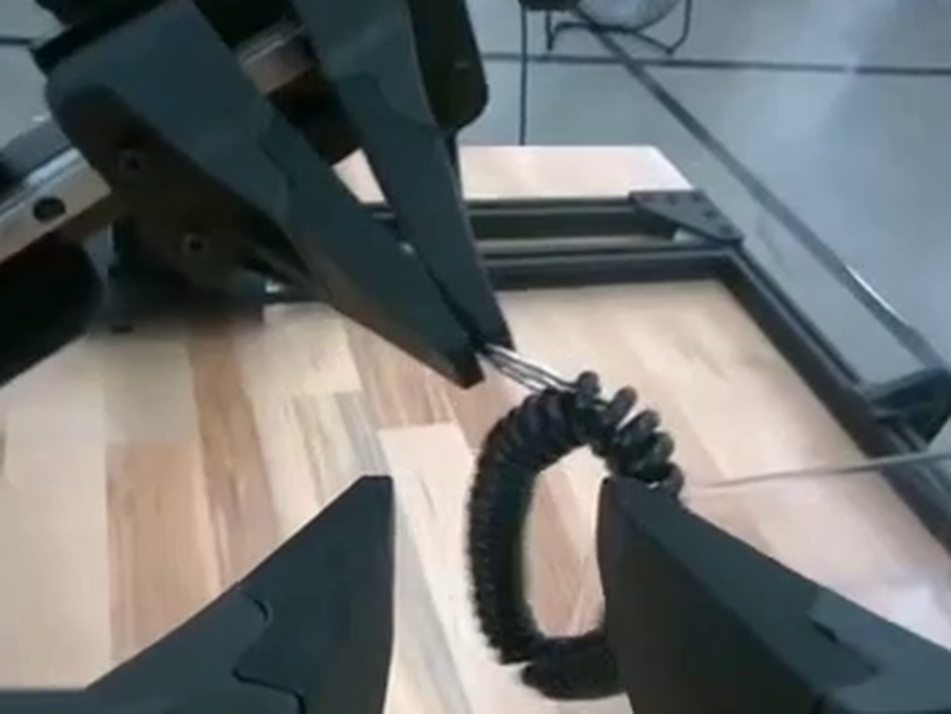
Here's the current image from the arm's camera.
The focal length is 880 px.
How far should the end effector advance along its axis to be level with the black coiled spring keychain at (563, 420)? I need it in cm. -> 2.6 centimetres
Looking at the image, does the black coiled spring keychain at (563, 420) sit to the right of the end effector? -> yes
